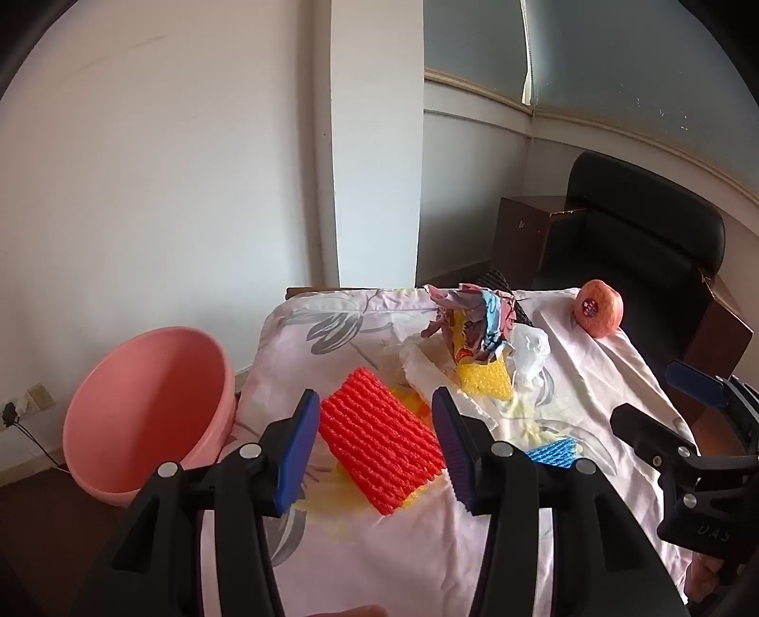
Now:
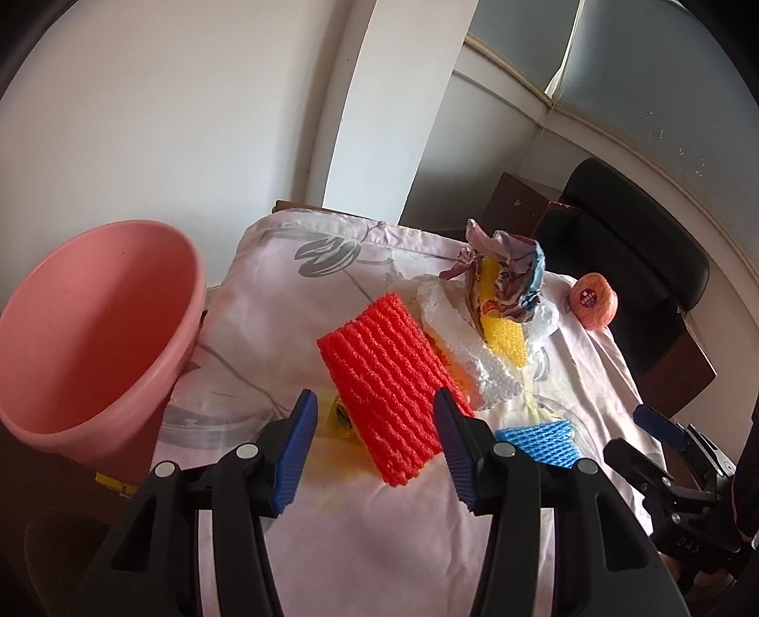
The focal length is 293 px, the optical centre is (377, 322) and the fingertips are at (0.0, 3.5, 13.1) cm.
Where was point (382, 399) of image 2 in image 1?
[359, 449]
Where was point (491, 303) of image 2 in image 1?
[463, 352]
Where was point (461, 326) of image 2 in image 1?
[438, 377]
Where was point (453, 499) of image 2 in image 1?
[448, 525]
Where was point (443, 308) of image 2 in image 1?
[421, 365]
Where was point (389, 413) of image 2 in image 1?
[366, 458]
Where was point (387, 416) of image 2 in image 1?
[365, 461]
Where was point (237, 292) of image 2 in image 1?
[260, 378]
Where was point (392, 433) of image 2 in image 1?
[372, 473]
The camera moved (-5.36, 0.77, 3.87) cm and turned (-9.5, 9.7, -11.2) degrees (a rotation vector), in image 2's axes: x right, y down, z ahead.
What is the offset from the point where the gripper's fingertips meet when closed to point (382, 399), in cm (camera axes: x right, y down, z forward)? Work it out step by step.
Same point in image 1: (359, 449)
Lens distortion: small
With the camera's turn undone = (359, 449) rotated by (9.5, -9.7, 11.2) degrees = (291, 387)
Disparity in x = 291 - 382 = -91 px
Pixels from centre = 291 - 377 = -86 px
Depth = (focal length * move right - pixels from centre * move ahead) / disparity = (293 * (-5.36) - (-86) * 3.87) / (-91) = (-1570.48 - (-332.82)) / (-91) = -1237.66 / (-91) = 13.6 cm
Right of the camera = (x - centre x) * depth / focal length = (382 - 377) * 13.6 / 293 = 0.2 cm
Down from the camera = (y - centre y) * depth / focal length = (399 - 322) * 13.6 / 293 = 3.6 cm
Offset = (right, down, depth) - fingertips = (0.2, 3.6, 13.6) - (0.0, 3.5, 13.1) = (0.2, 0.1, 0.5) cm
Is that point where the fingertips would close? yes
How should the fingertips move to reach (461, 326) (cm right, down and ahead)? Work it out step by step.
Same point in image 1: (438, 377)
Lens distortion: small
With the camera's turn undone = (438, 377) rotated by (9.5, -9.7, 11.2) degrees = (380, 333)
Disparity in x = 380 - 461 = -81 px
Pixels from centre = 380 - 377 = 3 px
Depth = (focal length * move right - pixels from centre * move ahead) / disparity = (293 * (-5.36) - 3 * 3.87) / (-81) = (-1570.48 - 11.61) / (-81) = -1582.09 / (-81) = 19.5 cm
Right of the camera = (x - centre x) * depth / focal length = (461 - 377) * 19.5 / 293 = 5.6 cm
Down from the camera = (y - centre y) * depth / focal length = (326 - 322) * 19.5 / 293 = 0.3 cm
Offset = (right, down, depth) - fingertips = (5.6, 0.3, 19.5) - (0.0, 3.5, 13.1) = (5.6, -3.2, 6.4) cm
Is that point where the fingertips would close? no
